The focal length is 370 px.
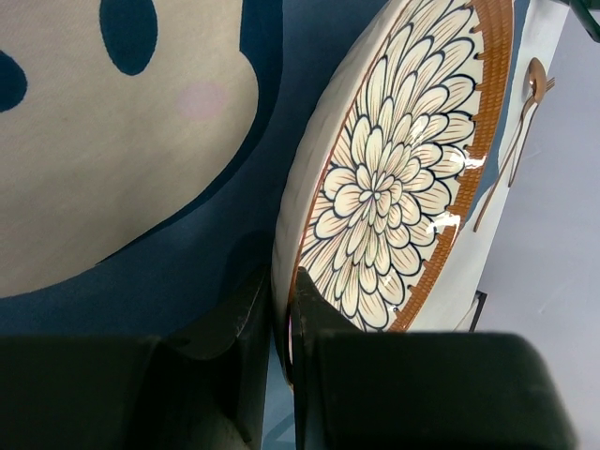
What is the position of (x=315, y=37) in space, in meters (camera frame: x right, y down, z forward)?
(0.007, -0.070, 0.132)

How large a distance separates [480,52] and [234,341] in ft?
0.644

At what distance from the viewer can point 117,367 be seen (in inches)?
1.29

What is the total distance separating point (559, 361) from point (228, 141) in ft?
2.587

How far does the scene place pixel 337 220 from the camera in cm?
17.5

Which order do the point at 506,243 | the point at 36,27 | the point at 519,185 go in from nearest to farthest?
the point at 36,27
the point at 519,185
the point at 506,243

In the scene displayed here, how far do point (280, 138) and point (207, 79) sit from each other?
0.039m

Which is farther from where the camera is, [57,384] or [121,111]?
[121,111]

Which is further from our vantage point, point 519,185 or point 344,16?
point 519,185

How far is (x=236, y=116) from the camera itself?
0.116 m

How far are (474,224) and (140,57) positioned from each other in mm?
474

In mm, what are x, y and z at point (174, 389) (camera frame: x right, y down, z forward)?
(-15, 20, 46)

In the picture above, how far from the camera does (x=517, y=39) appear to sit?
0.326 m

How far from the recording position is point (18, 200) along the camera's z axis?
0.078 m

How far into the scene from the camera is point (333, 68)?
145 millimetres

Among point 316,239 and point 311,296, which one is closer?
point 311,296

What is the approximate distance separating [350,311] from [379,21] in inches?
6.13

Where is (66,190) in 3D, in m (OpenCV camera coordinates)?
(-0.054, -0.009, 0.085)

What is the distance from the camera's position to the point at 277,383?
0.644 ft

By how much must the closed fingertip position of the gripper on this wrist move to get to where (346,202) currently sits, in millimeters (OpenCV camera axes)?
(29, -30, 26)

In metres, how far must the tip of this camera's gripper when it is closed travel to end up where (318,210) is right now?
0.031

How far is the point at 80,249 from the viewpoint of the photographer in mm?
92

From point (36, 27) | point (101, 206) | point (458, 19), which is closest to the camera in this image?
point (36, 27)

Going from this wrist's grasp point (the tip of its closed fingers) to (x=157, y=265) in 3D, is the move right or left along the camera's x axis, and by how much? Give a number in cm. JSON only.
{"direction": "left", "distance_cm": 3.7}

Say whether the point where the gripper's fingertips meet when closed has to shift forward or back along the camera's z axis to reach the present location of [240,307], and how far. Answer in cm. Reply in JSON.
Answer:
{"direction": "back", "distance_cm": 5.2}

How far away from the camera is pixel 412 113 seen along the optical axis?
7.82 inches

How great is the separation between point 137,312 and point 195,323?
0.036 m
